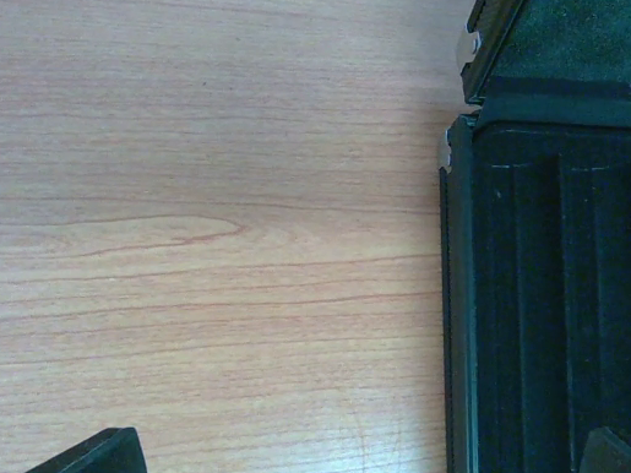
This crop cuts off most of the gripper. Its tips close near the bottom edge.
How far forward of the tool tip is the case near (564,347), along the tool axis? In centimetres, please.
12.2
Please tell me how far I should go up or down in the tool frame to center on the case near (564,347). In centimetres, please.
5.1 down
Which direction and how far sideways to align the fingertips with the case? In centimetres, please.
9.6 right
